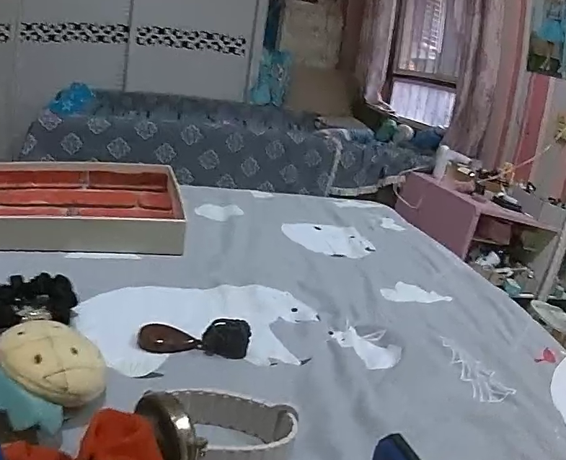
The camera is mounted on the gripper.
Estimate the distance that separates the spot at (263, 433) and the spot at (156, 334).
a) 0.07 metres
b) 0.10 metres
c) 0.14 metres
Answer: b
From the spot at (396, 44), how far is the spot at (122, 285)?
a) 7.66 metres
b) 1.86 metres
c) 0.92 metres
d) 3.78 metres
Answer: d
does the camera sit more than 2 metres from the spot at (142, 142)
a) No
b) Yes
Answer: a
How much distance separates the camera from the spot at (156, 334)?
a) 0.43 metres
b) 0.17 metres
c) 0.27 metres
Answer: c
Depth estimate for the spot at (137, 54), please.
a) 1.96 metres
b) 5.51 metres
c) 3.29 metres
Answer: c
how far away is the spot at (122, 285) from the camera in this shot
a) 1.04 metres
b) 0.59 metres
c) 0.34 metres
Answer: c
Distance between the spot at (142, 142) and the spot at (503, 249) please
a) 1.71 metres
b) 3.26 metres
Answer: a
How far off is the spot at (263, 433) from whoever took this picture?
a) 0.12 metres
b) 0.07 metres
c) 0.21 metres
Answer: c
